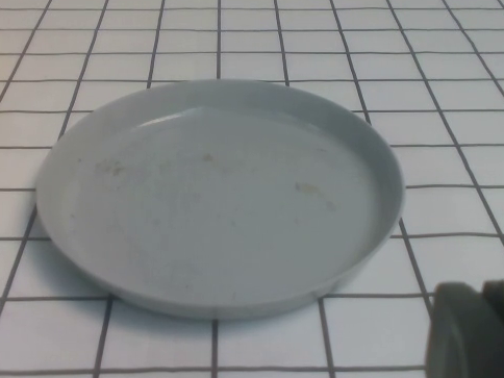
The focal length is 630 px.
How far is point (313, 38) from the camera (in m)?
0.51
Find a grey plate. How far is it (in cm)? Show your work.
Location: (222, 196)
Opposite edges: (36, 199), (403, 199)
Apparent size = 403 − 36 = 367 px
True size ≈ 19.0 cm
Depth = focal length × true size / apparent size = 630 × 19.0 / 367 = 32.6 cm
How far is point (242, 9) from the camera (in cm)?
55.0
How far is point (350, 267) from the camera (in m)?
0.31
